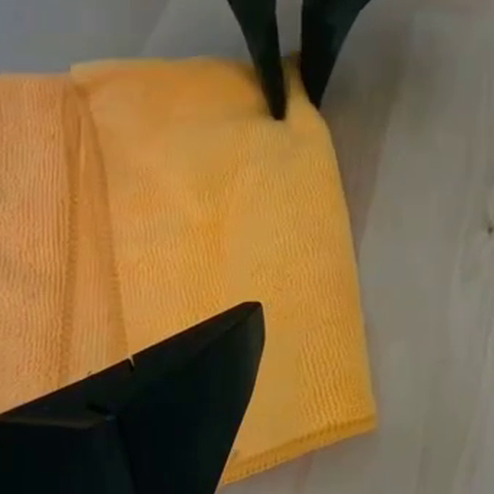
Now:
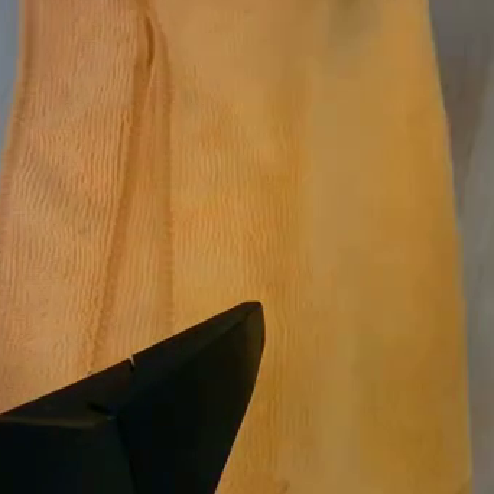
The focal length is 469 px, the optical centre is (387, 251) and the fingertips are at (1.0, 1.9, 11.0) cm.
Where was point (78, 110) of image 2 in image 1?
[14, 198]
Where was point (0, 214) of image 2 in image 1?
out of view
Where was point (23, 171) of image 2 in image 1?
out of view
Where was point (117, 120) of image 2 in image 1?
[53, 203]
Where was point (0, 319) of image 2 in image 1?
out of view
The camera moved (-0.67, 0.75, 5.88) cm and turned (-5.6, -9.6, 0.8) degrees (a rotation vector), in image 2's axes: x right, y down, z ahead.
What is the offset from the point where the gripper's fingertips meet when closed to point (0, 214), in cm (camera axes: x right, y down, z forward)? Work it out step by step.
Match in image 1: out of view, so can't triangulate
Depth ≈ 17.6 cm
Right of the camera ≈ -14.7 cm
Down from the camera ≈ -1.4 cm
Offset = (right, down, depth) − fingertips = (-14.7, -1.4, 17.6) − (1.0, 1.9, 11.0) = (-15.7, -3.3, 6.6) cm
Would the fingertips close on that exact spot? no
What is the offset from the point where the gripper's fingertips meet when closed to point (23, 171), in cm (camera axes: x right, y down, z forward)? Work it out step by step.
Match in image 1: out of view, so can't triangulate
Depth ≈ 17.9 cm
Right of the camera ≈ -14.1 cm
Down from the camera ≈ -3.1 cm
Offset = (right, down, depth) − fingertips = (-14.1, -3.1, 17.9) − (1.0, 1.9, 11.0) = (-15.1, -5.0, 6.9) cm
Would the fingertips close on that exact spot? no
